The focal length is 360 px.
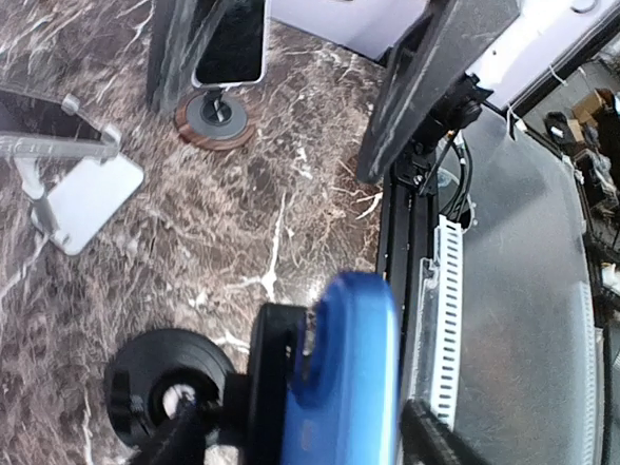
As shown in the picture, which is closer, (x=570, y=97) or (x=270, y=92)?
(x=270, y=92)

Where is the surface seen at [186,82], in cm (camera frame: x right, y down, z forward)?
(-4.3, -5.3, 11.5)

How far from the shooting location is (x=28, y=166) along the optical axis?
187 mm

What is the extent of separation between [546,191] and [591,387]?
1.264ft

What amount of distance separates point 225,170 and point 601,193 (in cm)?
309.7

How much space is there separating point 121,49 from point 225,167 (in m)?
0.23

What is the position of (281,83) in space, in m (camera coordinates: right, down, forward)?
(-0.038, -0.199, 0.457)

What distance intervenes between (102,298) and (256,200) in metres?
0.18

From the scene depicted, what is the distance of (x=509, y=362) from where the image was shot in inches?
16.18

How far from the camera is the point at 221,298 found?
0.32 m

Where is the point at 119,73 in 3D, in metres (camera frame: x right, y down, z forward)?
(-0.232, -0.196, 0.373)

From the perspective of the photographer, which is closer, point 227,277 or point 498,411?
point 227,277

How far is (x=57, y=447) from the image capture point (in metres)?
0.21

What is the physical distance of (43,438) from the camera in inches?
8.20

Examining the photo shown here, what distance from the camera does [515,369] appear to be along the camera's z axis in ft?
1.35

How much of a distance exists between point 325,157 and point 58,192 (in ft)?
0.98

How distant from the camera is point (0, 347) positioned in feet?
0.72

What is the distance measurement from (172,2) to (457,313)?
423mm

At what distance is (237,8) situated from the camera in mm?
287

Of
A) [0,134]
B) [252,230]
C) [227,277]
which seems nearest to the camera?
[0,134]

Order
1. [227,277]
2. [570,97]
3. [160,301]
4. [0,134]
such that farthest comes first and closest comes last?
[570,97]
[227,277]
[160,301]
[0,134]

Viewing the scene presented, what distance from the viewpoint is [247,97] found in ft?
1.40

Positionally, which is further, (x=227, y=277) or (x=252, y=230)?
(x=252, y=230)
